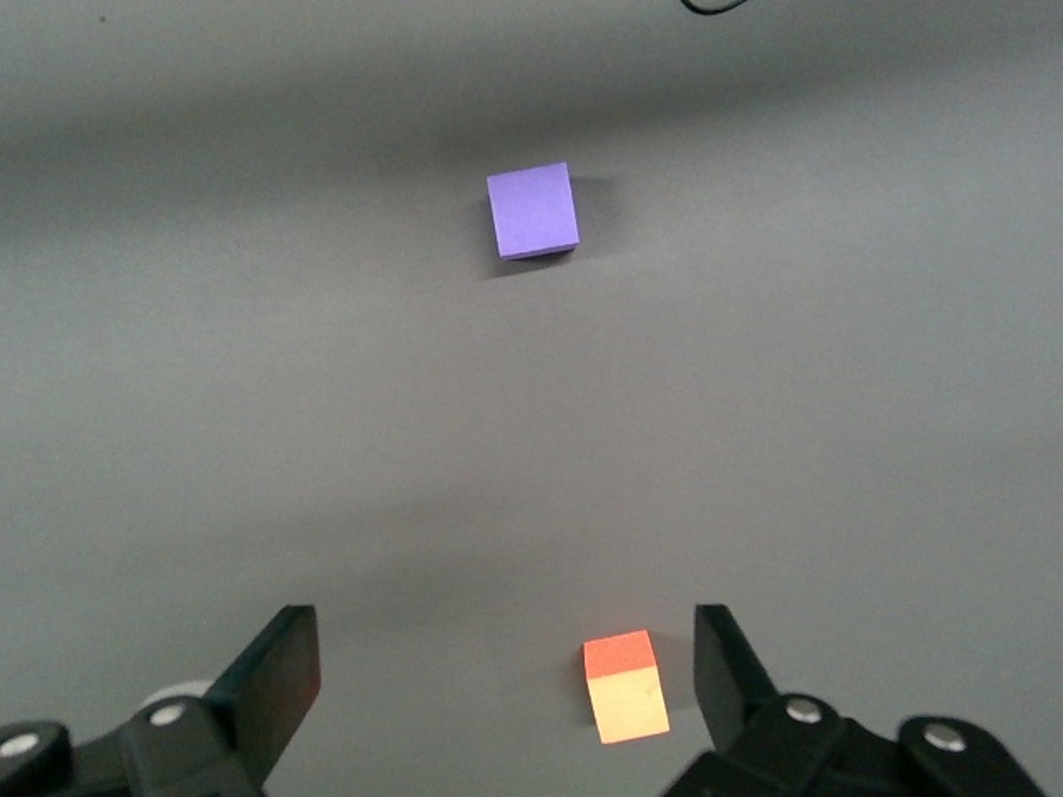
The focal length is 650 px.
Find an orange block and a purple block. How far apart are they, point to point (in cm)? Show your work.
Orange block: pixel (622, 663), depth ≈ 55.5 cm
Purple block: pixel (533, 208), depth ≈ 47.8 cm
Gap across the image ≈ 37.9 cm
Depth gap = 55.5 − 47.8 = 7.7 cm
Distance = √(gap across the image² + depth gap²) = √(37.9² + 7.7²) = 38.7 cm
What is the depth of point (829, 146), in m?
0.524
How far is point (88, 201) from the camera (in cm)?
54.6
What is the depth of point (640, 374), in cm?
55.7
